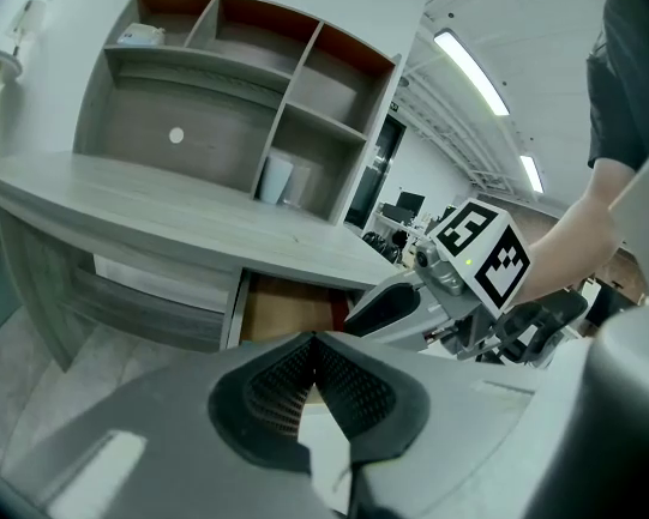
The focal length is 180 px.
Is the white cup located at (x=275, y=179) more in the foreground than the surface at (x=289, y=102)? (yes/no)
No
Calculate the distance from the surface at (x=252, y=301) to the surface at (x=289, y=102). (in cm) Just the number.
47.1
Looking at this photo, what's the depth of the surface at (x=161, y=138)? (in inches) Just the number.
14.5
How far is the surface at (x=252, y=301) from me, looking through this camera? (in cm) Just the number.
29.8
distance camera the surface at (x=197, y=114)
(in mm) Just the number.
376
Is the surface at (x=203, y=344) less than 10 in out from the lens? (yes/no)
No
